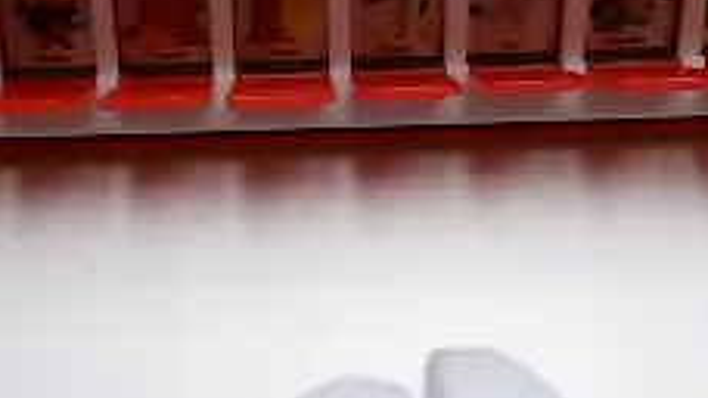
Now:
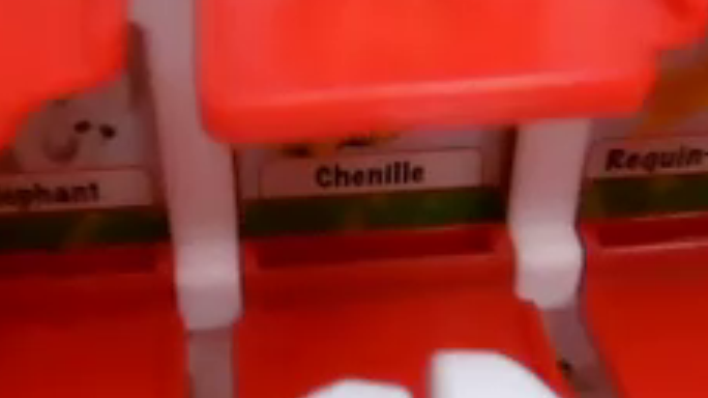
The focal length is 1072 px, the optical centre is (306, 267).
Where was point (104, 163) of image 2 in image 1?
out of view
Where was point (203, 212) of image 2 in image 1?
out of view
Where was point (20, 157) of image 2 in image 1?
out of view
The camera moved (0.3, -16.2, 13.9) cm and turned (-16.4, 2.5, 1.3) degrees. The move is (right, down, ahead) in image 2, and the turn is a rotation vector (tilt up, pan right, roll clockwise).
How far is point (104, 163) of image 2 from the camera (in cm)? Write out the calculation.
Match in image 1: out of view, so can't triangulate
Depth by eye ≈ 9.9 cm
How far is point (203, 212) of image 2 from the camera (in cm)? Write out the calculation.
Match in image 1: out of view, so can't triangulate
Depth by eye ≈ 9.6 cm
